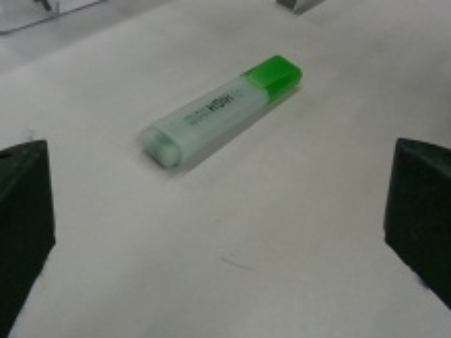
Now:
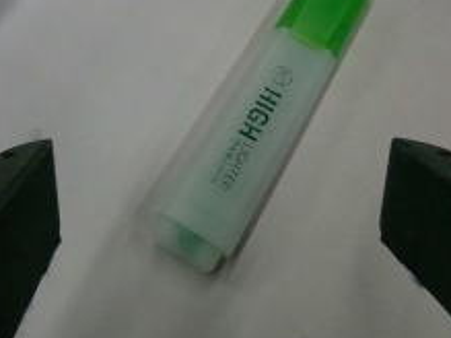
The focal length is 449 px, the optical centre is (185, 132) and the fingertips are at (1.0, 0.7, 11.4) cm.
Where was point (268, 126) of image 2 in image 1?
[223, 109]
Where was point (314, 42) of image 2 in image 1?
[258, 83]
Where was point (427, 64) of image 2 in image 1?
[326, 124]
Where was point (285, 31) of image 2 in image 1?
[243, 77]
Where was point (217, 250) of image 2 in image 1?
[179, 151]
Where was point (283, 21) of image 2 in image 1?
[243, 74]
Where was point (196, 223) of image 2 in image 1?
[170, 133]
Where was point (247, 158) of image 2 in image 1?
[206, 117]
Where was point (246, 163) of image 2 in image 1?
[205, 118]
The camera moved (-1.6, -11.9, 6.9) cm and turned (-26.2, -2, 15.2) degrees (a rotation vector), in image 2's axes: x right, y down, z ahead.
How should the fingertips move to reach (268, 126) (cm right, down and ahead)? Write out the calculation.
In image 1: (223, 109)
Lens distortion: small
With the camera's turn undone = (223, 109) rotated by (26.2, 2, -15.2) degrees = (207, -130)
Shift in y = -130 - 126 = -256 px
Pixels from centre = -130 - 132 = -262 px
Depth = (focal length * move down - pixels from centre * move ahead) / shift = (449 * (-11.9) - (-262) * 6.9) / (-256) = (-5343.1 - (-1807.8)) / (-256) = -3535.3 / (-256) = 13.8 cm
Right of the camera = (x - centre x) * depth / focal length = (268 - 185) * 13.8 / 449 = 2.6 cm
Down from the camera = (y - centre y) * depth / focal length = (126 - 132) * 13.8 / 449 = -0.2 cm
Offset = (right, down, depth) - fingertips = (2.6, -0.2, 13.8) - (1.0, 0.7, 11.4) = (1.6, -0.9, 2.4) cm
Between the fingers? no
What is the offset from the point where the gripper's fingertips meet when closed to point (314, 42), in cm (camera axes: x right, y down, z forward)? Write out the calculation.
In image 1: (258, 83)
Lens distortion: small
With the camera's turn undone = (258, 83) rotated by (26.2, 2, -15.2) degrees = (240, -177)
Shift in y = -177 - 42 = -219 px
Pixels from centre = -177 - 132 = -309 px
Depth = (focal length * move down - pixels from centre * move ahead) / shift = (449 * (-11.9) - (-309) * 6.9) / (-219) = (-5343.1 - (-2132.1)) / (-219) = -3211 / (-219) = 14.7 cm
Right of the camera = (x - centre x) * depth / focal length = (314 - 185) * 14.7 / 449 = 4.2 cm
Down from the camera = (y - centre y) * depth / focal length = (42 - 132) * 14.7 / 449 = -2.9 cm
Offset = (right, down, depth) - fingertips = (4.2, -2.9, 14.7) - (1.0, 0.7, 11.4) = (3.2, -3.6, 3.3) cm
Between the fingers? no
